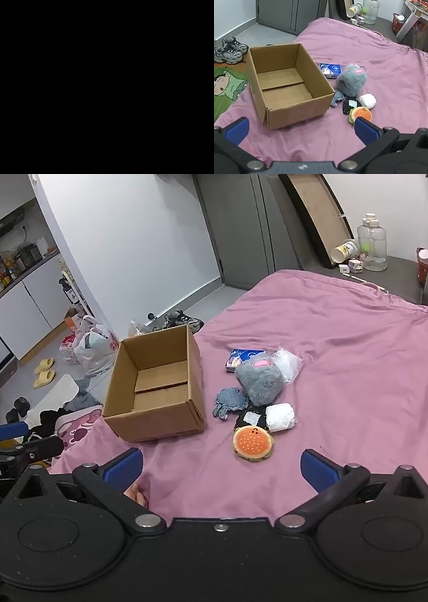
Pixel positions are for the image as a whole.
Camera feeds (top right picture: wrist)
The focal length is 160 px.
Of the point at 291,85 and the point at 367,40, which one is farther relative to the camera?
the point at 367,40

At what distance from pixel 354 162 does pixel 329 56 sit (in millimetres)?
563

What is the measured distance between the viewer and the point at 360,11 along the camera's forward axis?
1071 millimetres

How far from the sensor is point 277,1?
4.668 feet

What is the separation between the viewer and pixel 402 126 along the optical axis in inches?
16.69

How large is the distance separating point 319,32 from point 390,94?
0.421m

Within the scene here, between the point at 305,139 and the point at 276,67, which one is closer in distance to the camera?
the point at 305,139

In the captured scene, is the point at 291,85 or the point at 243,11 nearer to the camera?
the point at 291,85

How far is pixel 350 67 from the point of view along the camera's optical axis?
46.5 centimetres

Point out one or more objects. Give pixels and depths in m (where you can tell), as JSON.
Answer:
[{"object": "blue packet", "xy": [331, 69], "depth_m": 0.528}, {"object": "grey fluffy plush", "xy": [351, 78], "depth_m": 0.437}, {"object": "burger plush", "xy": [361, 115]}, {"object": "pink bed sheet", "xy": [390, 66], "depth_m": 0.634}]

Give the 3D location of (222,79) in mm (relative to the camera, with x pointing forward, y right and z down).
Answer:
(996, -698, -52)

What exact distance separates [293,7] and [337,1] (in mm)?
650

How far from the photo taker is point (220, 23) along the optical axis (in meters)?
1.160

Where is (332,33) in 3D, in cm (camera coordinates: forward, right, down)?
(72.3, 6.0, -25.0)

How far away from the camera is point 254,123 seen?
0.365m

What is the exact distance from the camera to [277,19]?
5.133 ft

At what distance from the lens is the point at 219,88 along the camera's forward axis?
3.082 ft

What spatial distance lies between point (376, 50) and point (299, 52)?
396 mm
